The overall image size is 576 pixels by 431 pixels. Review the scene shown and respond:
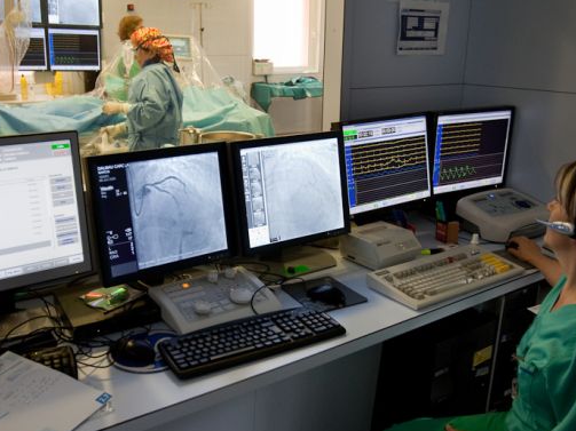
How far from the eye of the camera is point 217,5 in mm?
5421

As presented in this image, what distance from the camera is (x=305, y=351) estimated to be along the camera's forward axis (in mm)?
1391

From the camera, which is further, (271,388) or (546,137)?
(546,137)

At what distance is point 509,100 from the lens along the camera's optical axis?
100.0 inches

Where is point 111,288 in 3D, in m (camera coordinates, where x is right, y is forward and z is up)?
(-0.51, 1.61, -0.21)

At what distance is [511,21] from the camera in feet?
8.11

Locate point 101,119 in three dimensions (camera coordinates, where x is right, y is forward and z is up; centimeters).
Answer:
(-121, 358, 62)

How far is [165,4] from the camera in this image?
5.12 meters

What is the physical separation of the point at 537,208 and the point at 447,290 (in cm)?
87

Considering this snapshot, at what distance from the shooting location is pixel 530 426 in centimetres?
132

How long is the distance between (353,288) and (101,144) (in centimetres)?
223

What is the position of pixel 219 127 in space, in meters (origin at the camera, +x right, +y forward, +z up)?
(-0.48, 3.91, 0.62)

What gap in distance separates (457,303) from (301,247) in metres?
0.56

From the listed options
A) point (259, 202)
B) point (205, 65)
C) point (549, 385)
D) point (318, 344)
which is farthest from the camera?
point (205, 65)

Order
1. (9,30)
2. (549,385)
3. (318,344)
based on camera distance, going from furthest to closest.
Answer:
(9,30), (318,344), (549,385)

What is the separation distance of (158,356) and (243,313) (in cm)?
26

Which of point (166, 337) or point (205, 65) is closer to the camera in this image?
point (166, 337)

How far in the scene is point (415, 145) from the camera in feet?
7.30

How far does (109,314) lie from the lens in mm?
1462

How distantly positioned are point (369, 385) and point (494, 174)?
1.13 m

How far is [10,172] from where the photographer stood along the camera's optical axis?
1316 mm

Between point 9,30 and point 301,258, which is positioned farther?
point 9,30

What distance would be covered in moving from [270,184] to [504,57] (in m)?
1.42
